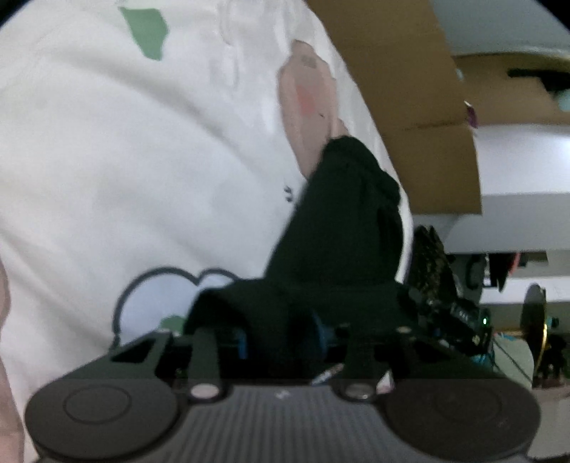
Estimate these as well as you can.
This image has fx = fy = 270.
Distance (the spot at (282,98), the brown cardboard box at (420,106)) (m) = 0.383
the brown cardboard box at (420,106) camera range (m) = 0.431
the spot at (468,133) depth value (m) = 0.408
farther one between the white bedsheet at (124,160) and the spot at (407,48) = spot at (407,48)
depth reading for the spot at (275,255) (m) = 0.211
